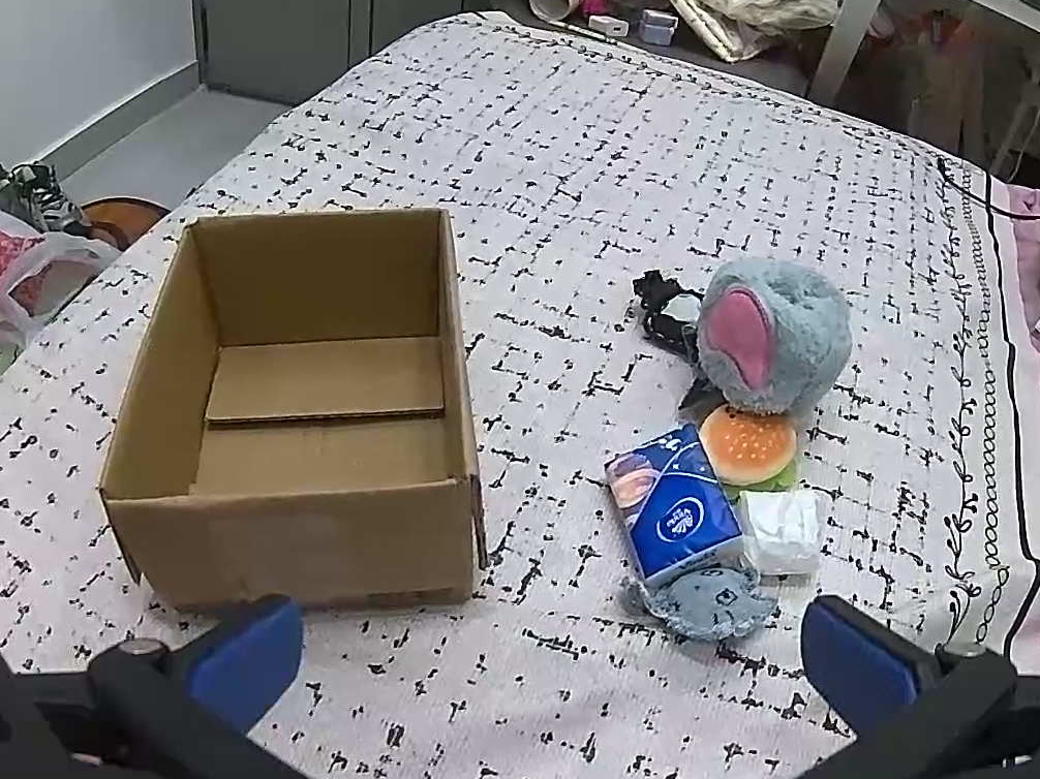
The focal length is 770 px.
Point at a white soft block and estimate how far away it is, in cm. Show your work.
Pixel: (783, 531)
Edge pixels: (776, 492), (782, 579)
Apparent span = √((782 - 776)² + (579 - 492)²) = 87 px
Real span ≈ 4.3 cm
Depth = focal length × real span / apparent span = 770 × 4.3 / 87 = 38.1 cm
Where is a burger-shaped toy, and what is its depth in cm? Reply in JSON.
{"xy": [750, 443], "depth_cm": 39.2}
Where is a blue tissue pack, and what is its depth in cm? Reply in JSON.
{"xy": [672, 516], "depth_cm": 36.1}
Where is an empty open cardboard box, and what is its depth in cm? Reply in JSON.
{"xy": [300, 412], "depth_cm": 41.7}
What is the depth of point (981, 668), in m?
0.083
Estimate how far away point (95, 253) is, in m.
1.058
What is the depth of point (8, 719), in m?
0.064
